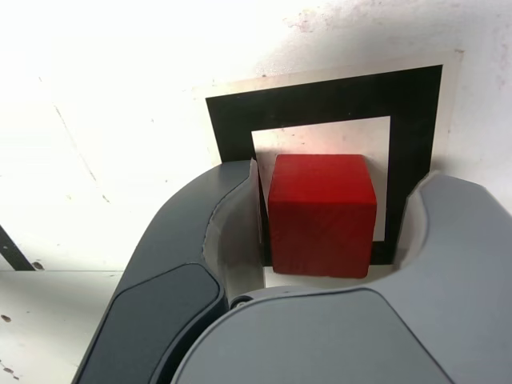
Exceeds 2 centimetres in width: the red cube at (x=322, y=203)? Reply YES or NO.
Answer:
YES
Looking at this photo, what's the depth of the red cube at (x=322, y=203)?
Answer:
I'd estimate 116 millimetres.
